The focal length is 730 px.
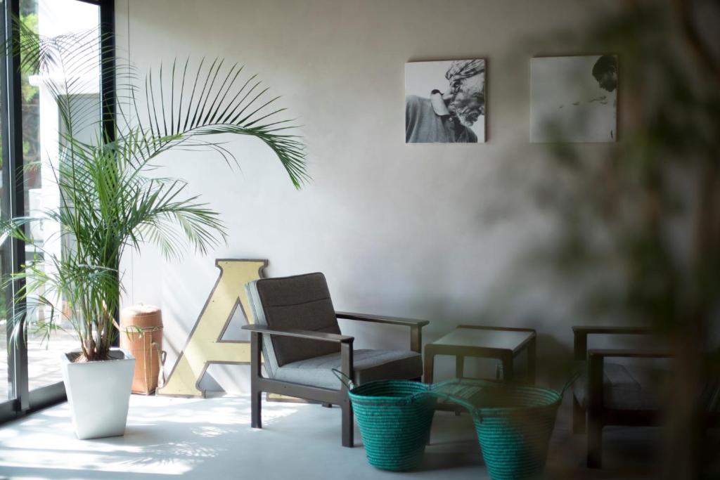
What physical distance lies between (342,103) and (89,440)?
8.08 feet

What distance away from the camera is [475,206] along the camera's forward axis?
578mm

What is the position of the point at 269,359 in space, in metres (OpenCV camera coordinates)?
(-0.51, 0.67, 4.10)

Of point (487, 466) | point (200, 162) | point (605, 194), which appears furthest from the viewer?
point (200, 162)

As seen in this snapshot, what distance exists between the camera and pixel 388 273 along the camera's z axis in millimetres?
4621

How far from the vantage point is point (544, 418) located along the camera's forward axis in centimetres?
80

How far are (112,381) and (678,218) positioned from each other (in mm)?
3791

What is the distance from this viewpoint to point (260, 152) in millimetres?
4793

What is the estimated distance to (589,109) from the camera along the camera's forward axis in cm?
54

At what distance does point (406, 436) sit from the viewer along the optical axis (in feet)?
11.2

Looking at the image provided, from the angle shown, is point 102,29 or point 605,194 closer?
point 605,194

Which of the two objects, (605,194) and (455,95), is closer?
(605,194)

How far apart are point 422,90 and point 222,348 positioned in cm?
211

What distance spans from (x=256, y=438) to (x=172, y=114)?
6.47 feet

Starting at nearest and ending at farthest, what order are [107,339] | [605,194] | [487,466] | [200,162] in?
[605,194] < [487,466] < [107,339] < [200,162]

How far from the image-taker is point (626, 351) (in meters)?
2.68

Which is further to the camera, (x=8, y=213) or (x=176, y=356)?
(x=176, y=356)

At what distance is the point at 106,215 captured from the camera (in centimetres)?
382

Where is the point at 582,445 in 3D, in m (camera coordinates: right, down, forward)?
(0.19, 0.17, 0.61)

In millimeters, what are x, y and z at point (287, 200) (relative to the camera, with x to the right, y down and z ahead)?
(-469, -256, 4766)

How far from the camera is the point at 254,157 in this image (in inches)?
189

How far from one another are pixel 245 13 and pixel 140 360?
2385 millimetres

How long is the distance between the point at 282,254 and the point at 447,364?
1279mm
